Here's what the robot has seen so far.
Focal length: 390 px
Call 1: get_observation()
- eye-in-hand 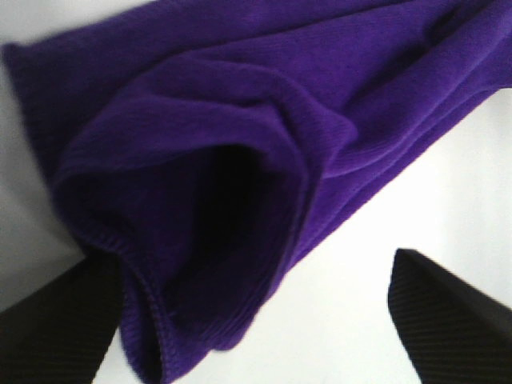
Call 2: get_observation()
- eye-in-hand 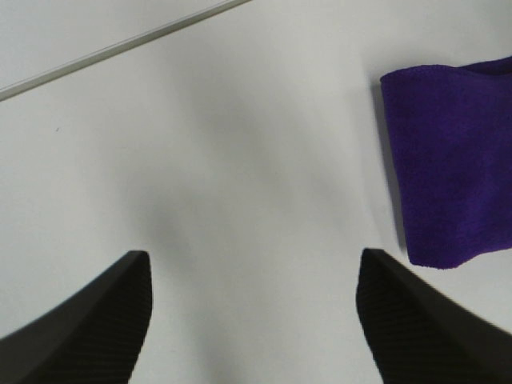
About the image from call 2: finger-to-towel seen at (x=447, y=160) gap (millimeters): 199
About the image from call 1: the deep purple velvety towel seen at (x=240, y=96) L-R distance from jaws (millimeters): left by 4
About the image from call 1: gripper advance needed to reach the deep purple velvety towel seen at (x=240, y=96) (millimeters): 31
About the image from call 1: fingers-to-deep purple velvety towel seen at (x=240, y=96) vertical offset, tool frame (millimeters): up by 50
